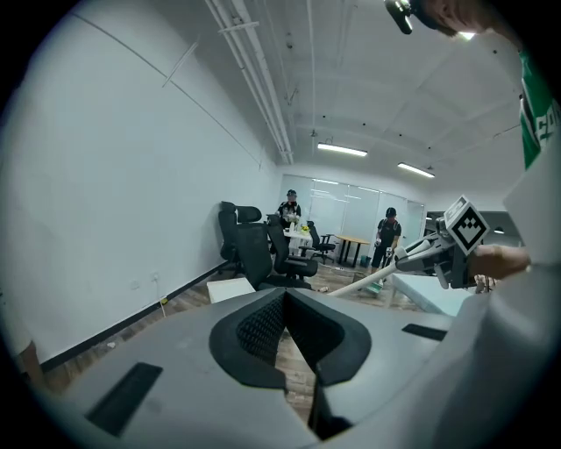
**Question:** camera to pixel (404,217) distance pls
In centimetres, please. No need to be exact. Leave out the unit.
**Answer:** 351

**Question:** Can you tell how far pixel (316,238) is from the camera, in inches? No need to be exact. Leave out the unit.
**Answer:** 137

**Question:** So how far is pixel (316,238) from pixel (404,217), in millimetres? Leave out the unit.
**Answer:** 3231

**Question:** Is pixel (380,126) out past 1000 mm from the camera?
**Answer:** Yes.

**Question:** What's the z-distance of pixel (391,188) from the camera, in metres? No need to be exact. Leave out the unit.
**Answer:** 3.52

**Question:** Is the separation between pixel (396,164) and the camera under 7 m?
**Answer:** Yes.

